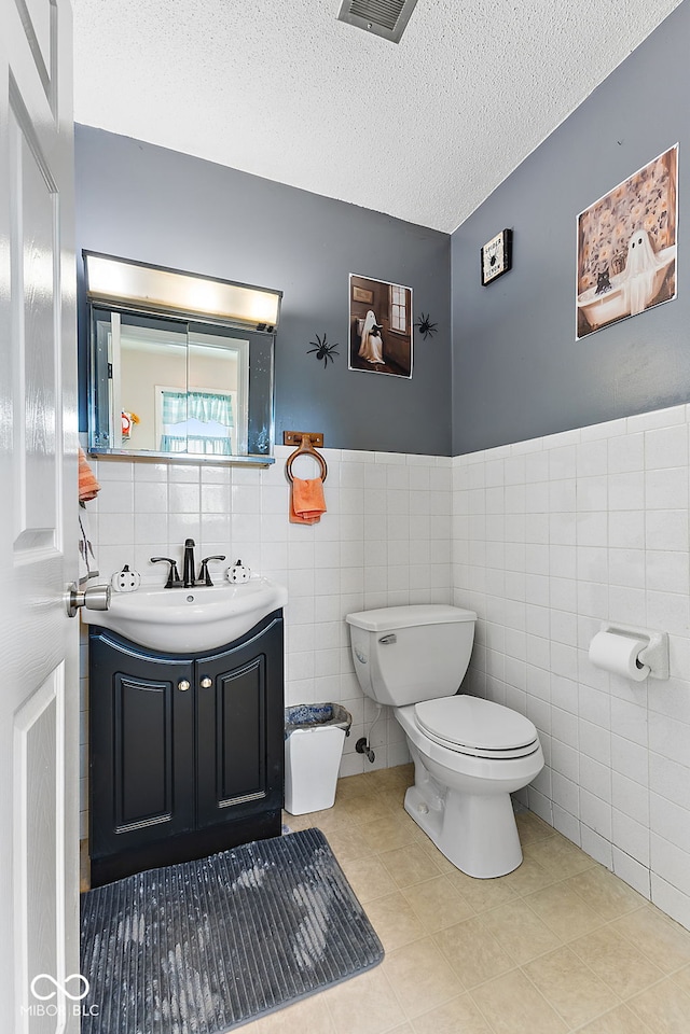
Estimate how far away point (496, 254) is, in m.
2.035
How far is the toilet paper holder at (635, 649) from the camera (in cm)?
136.6
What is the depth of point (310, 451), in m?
2.004
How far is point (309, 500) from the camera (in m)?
1.967
